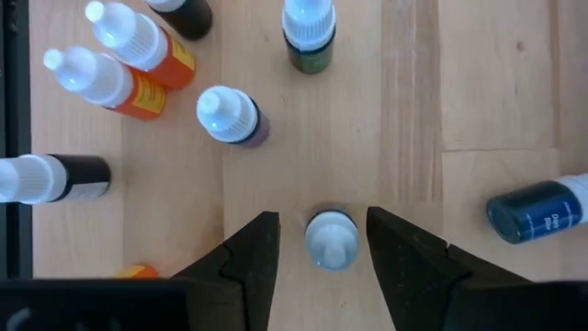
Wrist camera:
Operator: Which vertical image direction gets the gripper out of the way of the small white-capped dropper bottle @ 90,74?
Robot: down
Operator: compared to the black frame rail @ 15,77, is the small white-capped dropper bottle @ 90,74 closer to or farther from the camera?
Robot: closer
Operator: Which way, right or left, should the black frame rail @ 15,77 be shifted to be centred horizontally in the image?
Robot: right
Operator: Assuming the gripper stays put, which way should the small white-capped dropper bottle @ 90,74 be moved to align with it? Answer left or right.
Robot: right
